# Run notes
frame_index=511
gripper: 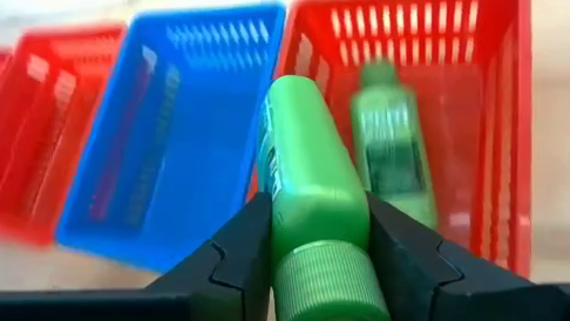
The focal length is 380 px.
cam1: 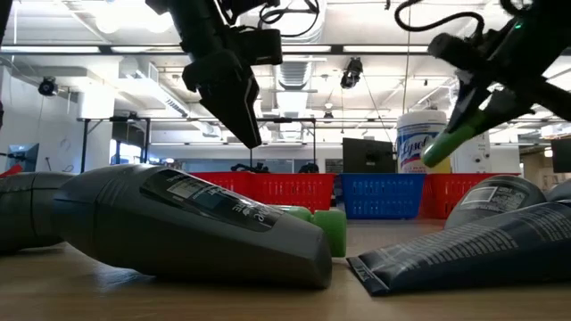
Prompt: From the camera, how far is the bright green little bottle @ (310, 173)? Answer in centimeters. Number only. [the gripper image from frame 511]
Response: 9

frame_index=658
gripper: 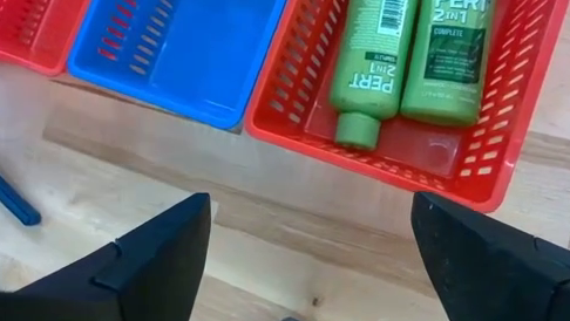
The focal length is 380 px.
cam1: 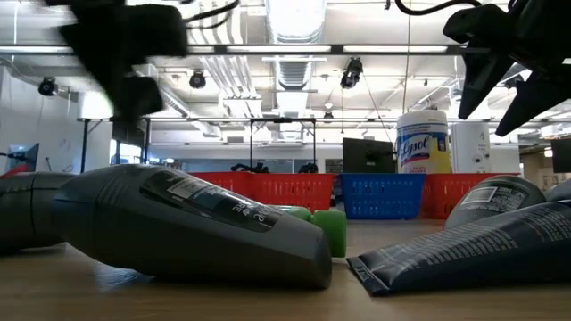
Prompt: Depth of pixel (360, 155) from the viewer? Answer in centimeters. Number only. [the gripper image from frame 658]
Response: 20

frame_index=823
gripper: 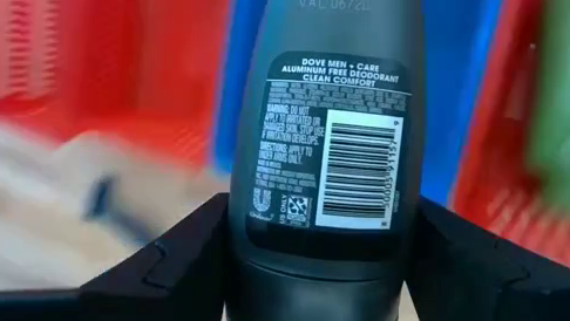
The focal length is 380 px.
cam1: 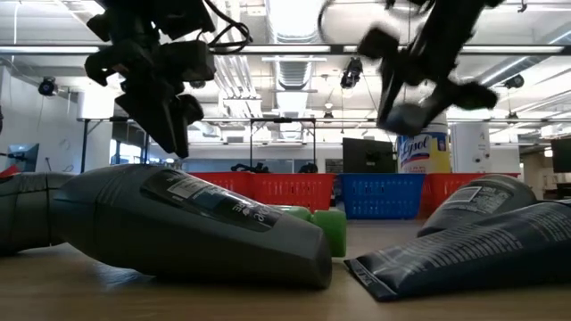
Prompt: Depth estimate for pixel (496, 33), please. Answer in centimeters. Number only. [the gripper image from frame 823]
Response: 14

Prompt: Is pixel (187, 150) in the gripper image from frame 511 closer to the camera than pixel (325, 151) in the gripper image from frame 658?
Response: no

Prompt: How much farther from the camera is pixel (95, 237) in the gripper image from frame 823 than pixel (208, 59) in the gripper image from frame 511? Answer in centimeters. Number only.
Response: 6

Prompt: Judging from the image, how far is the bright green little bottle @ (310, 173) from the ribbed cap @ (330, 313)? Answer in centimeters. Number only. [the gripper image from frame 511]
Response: 3

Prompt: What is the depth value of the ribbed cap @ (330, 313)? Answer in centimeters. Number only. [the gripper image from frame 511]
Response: 7

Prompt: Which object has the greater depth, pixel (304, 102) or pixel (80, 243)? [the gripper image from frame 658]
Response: pixel (80, 243)

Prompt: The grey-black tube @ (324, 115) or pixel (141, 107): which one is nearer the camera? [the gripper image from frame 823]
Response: grey-black tube @ (324, 115)

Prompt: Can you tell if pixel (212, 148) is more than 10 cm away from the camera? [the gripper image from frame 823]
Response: yes

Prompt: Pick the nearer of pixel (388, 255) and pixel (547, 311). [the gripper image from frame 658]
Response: pixel (547, 311)

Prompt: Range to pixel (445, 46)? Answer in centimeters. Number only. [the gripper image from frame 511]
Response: 20

